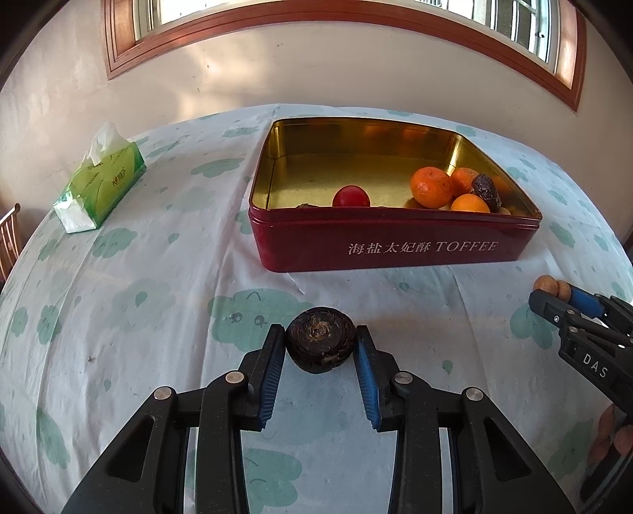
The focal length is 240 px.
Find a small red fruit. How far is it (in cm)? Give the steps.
Pixel: (351, 197)
Edges: (334, 196), (368, 195)
Size in pixels = sqrt((368 - 334)^2 + (196 - 195)^2) = 34 px
Real size: about 2.6 cm
Depth = focal length * real size / size in pixels = 240 * 2.6 / 34 = 18.4 cm
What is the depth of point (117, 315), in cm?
13.7
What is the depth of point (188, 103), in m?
0.500
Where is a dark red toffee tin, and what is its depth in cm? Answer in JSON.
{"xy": [395, 241], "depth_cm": 14.7}
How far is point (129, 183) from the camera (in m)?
0.245
